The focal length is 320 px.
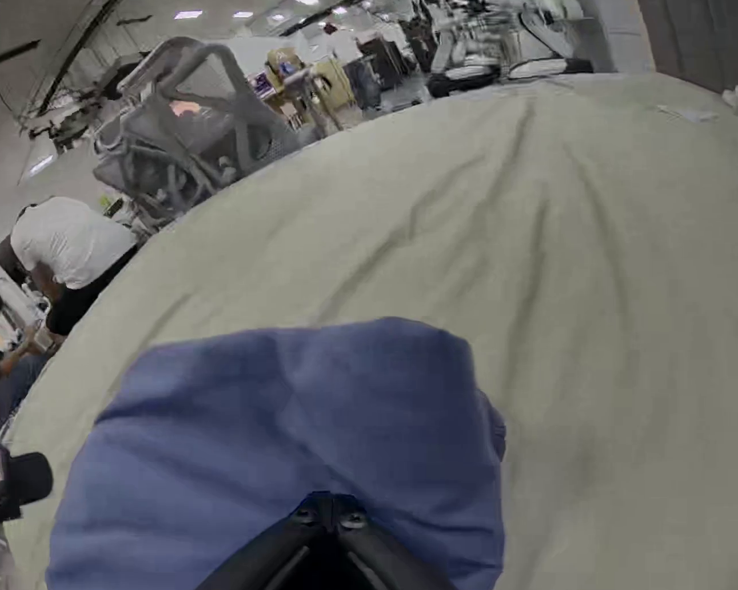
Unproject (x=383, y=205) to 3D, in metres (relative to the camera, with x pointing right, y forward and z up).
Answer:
(0.016, 0.326, 0.091)

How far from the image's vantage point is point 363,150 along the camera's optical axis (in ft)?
1.857

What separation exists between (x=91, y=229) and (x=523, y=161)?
5.580 ft

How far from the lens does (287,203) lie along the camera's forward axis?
490 millimetres

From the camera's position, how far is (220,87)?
0.899 m

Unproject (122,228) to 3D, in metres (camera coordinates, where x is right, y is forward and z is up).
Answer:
(-1.198, 1.299, 0.389)

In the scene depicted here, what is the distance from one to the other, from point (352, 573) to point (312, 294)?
20.4cm

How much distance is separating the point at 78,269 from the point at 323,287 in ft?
4.954

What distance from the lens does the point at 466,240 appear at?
0.736ft

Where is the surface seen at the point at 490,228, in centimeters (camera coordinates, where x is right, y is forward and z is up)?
(8.7, 22.6, 5.0)

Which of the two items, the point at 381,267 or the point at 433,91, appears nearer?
the point at 381,267

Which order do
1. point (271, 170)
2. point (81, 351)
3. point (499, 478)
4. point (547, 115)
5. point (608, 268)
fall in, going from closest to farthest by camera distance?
point (499, 478) < point (608, 268) < point (547, 115) < point (81, 351) < point (271, 170)

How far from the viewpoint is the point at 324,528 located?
0.073 meters

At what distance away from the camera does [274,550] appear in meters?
0.060

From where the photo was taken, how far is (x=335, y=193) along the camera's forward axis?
424 mm

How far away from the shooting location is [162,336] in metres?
0.321

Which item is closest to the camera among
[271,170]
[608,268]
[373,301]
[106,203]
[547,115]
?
[608,268]

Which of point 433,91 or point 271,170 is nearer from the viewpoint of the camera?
point 271,170

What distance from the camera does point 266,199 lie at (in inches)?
23.16

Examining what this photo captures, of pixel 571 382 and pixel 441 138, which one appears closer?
pixel 571 382

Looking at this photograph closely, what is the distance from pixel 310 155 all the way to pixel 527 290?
72.4cm

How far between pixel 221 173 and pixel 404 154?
3.074 feet

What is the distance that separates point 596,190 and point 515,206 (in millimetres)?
73
